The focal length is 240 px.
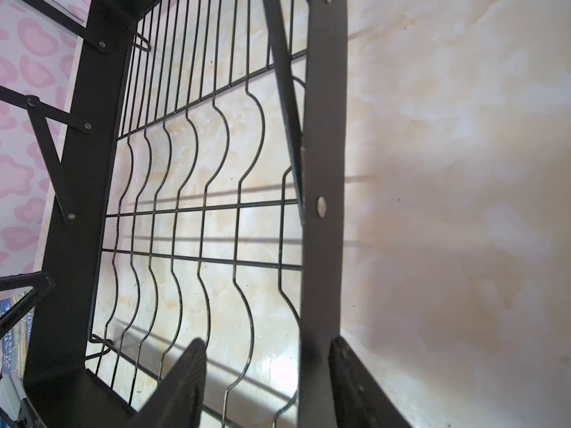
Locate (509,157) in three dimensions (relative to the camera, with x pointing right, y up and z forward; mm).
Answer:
(100, 24, 118)

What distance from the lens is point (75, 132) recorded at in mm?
236

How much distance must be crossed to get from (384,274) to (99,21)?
378mm

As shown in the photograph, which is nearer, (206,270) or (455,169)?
(455,169)

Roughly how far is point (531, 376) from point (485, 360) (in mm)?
14

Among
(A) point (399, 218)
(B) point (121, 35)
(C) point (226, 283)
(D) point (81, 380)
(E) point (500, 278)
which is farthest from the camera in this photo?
(B) point (121, 35)

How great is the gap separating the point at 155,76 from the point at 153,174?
12.3 centimetres

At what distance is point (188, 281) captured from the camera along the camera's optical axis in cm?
20.7

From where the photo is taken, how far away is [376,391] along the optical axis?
6.8 cm

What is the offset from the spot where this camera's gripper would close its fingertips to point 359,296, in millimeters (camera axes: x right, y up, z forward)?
(51, 7, 48)

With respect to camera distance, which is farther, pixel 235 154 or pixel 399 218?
pixel 235 154

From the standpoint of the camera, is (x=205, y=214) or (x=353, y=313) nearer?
(x=353, y=313)

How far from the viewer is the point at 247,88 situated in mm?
193

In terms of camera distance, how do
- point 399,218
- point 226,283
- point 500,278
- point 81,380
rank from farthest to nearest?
point 81,380 → point 226,283 → point 399,218 → point 500,278

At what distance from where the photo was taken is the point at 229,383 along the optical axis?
176 mm

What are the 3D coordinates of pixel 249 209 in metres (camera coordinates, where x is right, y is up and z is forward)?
(-0.028, 0.003, 0.182)

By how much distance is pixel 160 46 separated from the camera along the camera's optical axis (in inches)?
11.56

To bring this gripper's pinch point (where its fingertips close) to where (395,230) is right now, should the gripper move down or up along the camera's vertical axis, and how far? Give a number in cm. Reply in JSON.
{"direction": "up", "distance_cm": 4.3}

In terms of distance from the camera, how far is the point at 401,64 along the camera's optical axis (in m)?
0.15

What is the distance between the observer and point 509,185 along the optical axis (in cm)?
11.7

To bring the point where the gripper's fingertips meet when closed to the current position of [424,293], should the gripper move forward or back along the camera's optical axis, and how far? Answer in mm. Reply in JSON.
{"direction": "forward", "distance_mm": 33}

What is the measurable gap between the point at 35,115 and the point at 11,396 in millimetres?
573

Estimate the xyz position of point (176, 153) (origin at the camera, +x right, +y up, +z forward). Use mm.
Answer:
(-115, 59, 243)

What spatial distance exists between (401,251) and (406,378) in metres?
0.06

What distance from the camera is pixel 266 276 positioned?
0.17 m

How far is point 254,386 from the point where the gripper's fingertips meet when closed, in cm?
9.7

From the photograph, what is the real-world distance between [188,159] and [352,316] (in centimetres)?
19.1
